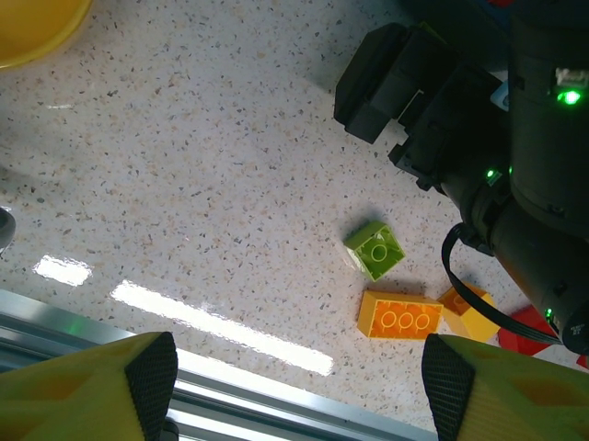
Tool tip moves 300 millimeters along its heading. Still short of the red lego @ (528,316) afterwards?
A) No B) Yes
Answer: A
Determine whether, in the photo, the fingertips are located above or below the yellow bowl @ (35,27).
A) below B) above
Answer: A
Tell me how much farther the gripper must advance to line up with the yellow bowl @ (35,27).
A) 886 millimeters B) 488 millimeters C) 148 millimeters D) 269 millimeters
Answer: C
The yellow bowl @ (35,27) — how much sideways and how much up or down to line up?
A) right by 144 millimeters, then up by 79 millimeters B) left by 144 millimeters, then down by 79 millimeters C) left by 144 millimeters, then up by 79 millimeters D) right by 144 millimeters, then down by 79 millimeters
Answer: C
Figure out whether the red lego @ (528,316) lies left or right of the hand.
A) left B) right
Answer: B
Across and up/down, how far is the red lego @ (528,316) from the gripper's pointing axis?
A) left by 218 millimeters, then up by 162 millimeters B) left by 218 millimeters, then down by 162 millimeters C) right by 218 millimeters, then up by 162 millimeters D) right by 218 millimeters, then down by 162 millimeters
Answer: D
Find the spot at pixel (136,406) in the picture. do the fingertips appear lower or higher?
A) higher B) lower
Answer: A
